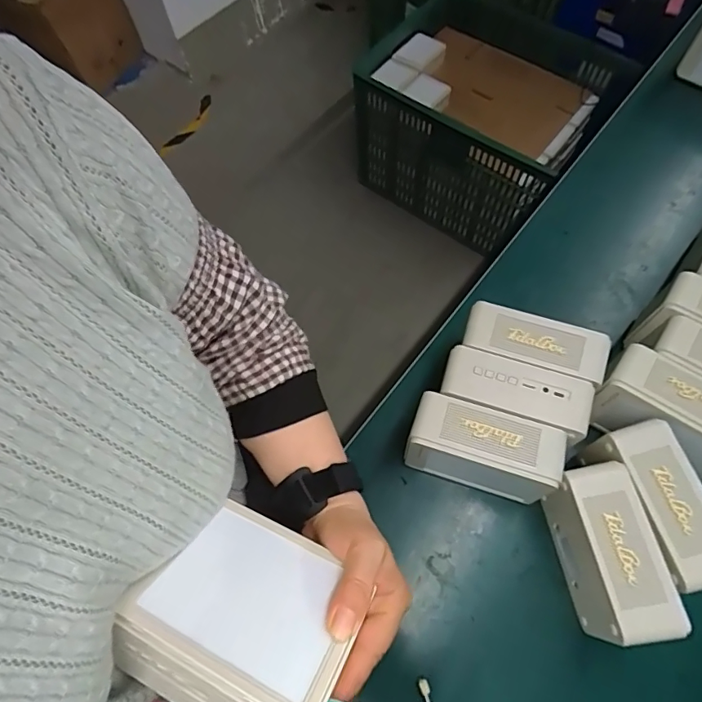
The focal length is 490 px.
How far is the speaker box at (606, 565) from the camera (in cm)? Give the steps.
Endpoints: (575, 468), (645, 644)
Real size ≈ 17.3 cm
Apparent size = sqrt((645 - 575)^2 + (644 - 468)^2) = 189 px
Depth = focal length * real size / apparent size = 490 * 17.3 / 189 = 44.9 cm
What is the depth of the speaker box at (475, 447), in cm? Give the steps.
Endpoints: (411, 427), (562, 474)
Real size ≈ 16.0 cm
Apparent size = sqrt((562 - 411)^2 + (474 - 427)^2) = 158 px
Depth = focal length * real size / apparent size = 490 * 16.0 / 158 = 49.6 cm
